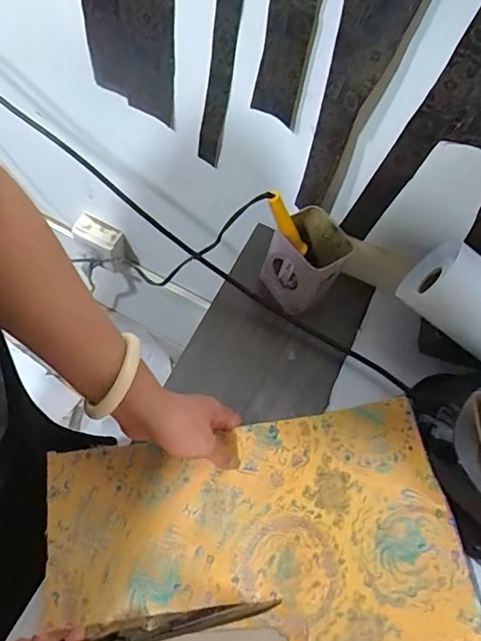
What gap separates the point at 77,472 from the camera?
52.4 cm

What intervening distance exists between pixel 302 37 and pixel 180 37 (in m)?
0.13

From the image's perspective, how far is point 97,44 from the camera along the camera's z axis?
0.56m

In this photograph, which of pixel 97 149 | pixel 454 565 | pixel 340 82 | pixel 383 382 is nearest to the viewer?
pixel 340 82

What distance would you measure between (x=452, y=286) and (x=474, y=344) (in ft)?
0.24

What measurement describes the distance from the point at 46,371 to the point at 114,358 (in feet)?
2.92

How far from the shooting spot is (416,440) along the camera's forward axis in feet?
1.80

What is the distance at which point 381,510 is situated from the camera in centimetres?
55.6

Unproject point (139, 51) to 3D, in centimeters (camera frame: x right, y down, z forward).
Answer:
(-10.9, -28.8, 54.6)

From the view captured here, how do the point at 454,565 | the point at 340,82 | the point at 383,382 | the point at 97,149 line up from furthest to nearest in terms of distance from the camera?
the point at 97,149
the point at 383,382
the point at 454,565
the point at 340,82

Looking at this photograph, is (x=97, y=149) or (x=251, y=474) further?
(x=97, y=149)

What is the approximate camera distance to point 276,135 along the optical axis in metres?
0.56

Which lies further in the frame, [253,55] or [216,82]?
[216,82]

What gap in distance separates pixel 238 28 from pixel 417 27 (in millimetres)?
155

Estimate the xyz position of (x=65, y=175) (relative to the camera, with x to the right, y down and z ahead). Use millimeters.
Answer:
(-284, -234, 819)

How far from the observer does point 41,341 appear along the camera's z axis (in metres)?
0.41

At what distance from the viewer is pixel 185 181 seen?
0.69 m

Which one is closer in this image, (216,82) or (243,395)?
(216,82)

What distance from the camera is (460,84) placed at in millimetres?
449

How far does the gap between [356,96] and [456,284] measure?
209 mm

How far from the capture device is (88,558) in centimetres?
49.1

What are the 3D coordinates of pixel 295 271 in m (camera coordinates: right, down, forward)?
(0.059, -0.054, 0.582)

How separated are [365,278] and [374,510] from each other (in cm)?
27.6
